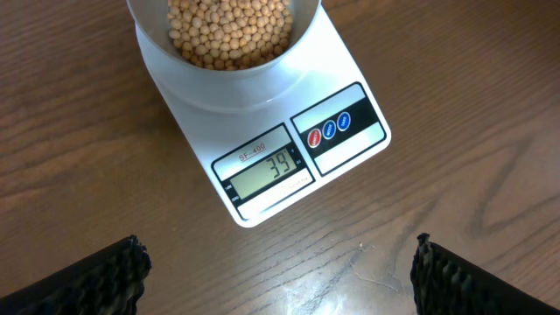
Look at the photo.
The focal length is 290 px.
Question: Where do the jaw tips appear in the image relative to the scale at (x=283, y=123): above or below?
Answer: below

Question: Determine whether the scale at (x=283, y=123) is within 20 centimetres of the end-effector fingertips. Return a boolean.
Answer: true

